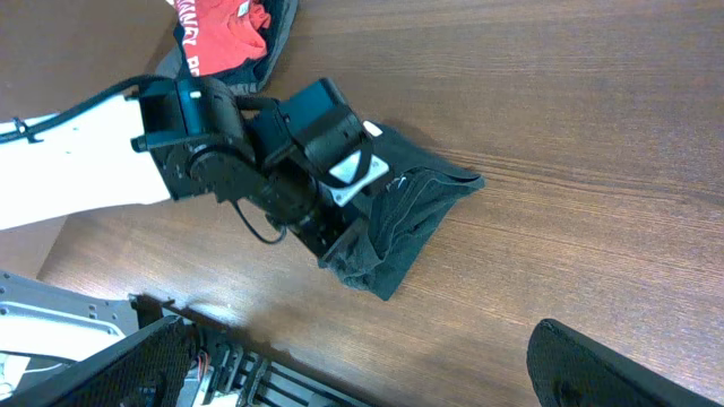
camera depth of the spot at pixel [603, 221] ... 17.0 inches
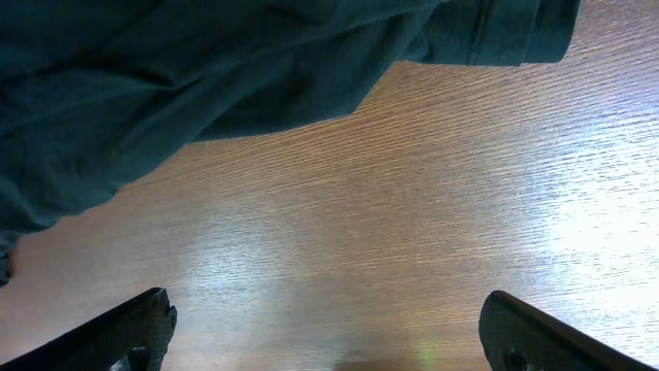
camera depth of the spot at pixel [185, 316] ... 13.1 inches
